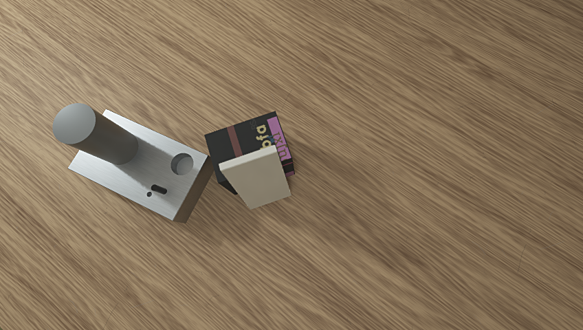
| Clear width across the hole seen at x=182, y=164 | 21 mm |
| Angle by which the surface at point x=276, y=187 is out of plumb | 12° |
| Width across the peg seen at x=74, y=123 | 32 mm |
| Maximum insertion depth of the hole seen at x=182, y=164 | 13 mm |
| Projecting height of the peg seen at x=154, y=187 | 18 mm |
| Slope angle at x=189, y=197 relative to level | 89° |
